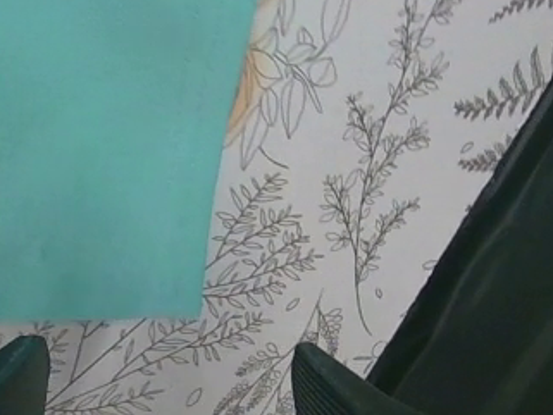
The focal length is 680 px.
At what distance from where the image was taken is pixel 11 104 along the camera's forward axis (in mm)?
178

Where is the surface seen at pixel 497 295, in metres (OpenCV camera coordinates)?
(0.084, 0.034, 0.272)

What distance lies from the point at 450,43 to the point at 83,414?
169 mm

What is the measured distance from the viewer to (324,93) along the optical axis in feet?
0.710

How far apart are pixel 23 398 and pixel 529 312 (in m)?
0.219

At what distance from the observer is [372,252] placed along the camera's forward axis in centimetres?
24.2

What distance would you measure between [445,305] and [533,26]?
100 millimetres

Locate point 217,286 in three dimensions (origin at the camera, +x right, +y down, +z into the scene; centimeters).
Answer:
(-1.9, 2.6, 22.1)

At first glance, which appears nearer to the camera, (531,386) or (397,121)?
(397,121)

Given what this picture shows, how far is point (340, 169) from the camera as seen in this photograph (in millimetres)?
227

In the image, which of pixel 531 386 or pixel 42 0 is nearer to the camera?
pixel 42 0

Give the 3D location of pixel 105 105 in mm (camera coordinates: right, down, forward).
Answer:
(-48, -29, 189)

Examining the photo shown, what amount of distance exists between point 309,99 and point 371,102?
0.86 inches

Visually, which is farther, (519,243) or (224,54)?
(519,243)

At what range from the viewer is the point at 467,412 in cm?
28.7

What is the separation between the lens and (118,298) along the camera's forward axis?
0.679ft

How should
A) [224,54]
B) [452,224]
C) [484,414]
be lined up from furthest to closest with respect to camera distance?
1. [484,414]
2. [452,224]
3. [224,54]

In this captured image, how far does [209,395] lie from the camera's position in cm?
23.2

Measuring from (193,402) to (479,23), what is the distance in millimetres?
156

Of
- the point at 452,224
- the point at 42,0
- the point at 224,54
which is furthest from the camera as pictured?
the point at 452,224

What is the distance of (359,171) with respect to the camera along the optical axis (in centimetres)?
23.0

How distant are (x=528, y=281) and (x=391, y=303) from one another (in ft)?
0.198

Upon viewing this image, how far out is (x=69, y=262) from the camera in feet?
0.646
